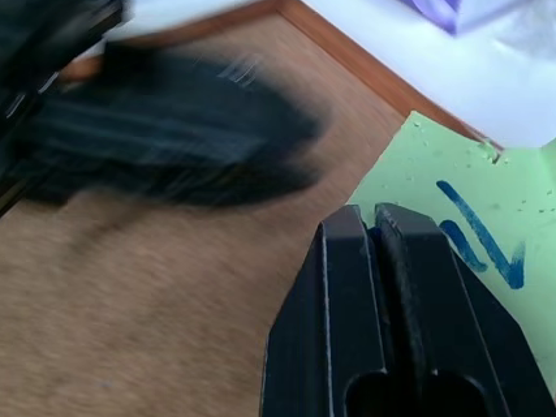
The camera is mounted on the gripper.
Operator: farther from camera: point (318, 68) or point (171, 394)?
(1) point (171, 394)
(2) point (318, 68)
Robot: 2
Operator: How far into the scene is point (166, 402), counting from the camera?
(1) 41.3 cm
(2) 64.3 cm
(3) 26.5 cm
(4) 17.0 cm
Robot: 4
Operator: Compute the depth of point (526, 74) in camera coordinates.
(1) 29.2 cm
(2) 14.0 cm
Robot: 1
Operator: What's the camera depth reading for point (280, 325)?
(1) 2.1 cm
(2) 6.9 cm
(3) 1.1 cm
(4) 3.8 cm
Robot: 2
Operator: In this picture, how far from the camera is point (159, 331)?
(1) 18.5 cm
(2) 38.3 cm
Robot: 1
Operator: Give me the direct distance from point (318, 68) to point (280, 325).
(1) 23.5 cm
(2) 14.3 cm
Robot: 1
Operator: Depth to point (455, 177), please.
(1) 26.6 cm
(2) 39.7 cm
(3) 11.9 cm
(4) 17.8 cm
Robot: 3
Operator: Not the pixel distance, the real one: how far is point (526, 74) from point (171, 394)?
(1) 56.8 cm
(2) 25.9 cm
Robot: 2
